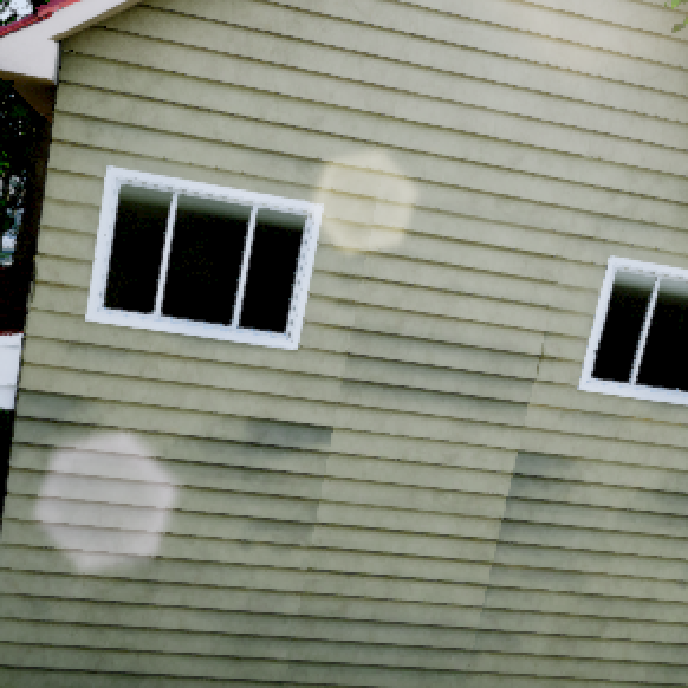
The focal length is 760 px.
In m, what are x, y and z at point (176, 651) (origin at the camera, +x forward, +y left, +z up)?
(7.49, 1.71, -3.08)

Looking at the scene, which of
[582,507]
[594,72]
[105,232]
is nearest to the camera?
[105,232]

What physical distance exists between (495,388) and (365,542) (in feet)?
6.71

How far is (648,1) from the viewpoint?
7563 mm

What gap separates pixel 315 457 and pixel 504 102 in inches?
152

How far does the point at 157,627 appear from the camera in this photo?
24.3ft

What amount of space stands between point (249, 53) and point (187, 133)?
892mm

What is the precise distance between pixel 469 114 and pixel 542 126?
2.49 ft

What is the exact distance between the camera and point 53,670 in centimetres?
719

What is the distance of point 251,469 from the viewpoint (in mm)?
7367

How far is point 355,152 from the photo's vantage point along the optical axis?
706cm

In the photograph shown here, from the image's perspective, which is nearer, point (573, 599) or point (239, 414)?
point (239, 414)

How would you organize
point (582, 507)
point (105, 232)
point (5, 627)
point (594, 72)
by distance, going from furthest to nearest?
point (582, 507) → point (594, 72) → point (5, 627) → point (105, 232)

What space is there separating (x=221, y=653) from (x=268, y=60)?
578 centimetres

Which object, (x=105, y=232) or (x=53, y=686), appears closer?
(x=105, y=232)

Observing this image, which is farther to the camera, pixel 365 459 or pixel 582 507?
pixel 582 507

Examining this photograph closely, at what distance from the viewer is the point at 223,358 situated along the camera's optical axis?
707 cm

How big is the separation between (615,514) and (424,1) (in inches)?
222

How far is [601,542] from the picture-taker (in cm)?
861

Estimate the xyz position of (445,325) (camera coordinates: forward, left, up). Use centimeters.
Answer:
(764, -96, 19)

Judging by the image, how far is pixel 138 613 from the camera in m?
7.31

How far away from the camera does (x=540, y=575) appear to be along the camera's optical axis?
848cm

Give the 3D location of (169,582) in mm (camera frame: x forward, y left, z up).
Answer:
(7347, 1753, -2350)
